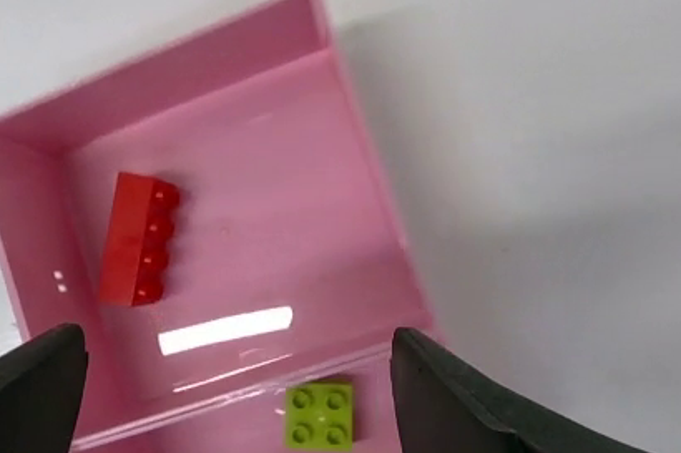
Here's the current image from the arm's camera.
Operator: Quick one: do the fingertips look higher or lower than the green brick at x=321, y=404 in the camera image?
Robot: Higher.
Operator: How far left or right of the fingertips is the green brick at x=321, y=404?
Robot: Right: 0.034m.
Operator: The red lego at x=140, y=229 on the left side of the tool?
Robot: Yes.
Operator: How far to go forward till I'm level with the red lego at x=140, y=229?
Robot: 0.125m.
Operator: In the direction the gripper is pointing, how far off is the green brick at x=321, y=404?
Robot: 0.062m.
